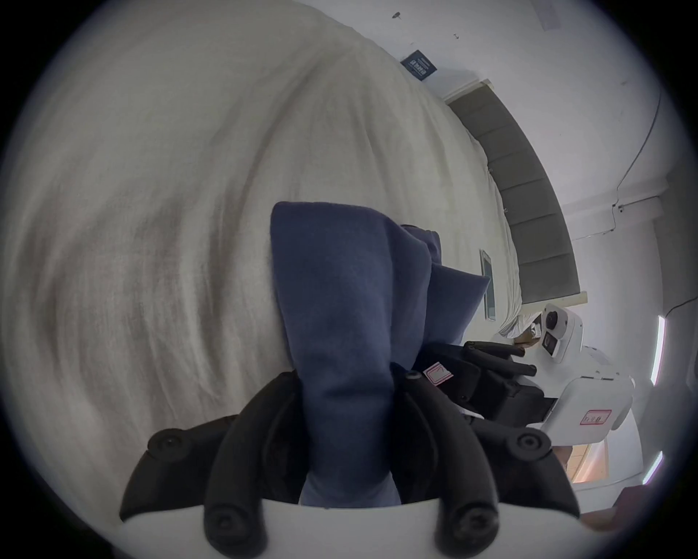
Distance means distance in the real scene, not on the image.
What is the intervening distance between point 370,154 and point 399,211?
2.57 inches

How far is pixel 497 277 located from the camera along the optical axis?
0.505 metres

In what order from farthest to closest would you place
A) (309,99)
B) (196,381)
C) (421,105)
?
(421,105), (309,99), (196,381)

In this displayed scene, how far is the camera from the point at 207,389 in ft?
0.241

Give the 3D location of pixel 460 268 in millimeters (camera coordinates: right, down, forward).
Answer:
(171, -18, 289)

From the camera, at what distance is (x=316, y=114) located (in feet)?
0.458

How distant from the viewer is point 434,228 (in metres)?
0.245

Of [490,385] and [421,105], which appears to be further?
[421,105]

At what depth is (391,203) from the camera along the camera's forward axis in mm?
188

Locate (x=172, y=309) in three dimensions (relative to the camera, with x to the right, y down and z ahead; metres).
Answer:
(-0.077, 0.013, 0.068)

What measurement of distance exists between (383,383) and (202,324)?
0.087 meters

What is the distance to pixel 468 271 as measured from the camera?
0.317 m

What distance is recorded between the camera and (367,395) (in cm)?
8.1

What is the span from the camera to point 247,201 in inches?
3.86

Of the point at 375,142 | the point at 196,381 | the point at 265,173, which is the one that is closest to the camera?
the point at 196,381

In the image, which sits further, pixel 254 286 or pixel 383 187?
pixel 383 187

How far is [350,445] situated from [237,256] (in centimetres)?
10.4

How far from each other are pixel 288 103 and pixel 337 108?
0.197 ft

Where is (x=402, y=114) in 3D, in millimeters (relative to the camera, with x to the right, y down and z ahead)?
(90, -279, 267)

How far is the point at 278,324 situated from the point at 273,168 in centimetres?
9.3

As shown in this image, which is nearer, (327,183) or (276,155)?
(276,155)

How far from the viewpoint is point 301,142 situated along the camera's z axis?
4.98 inches
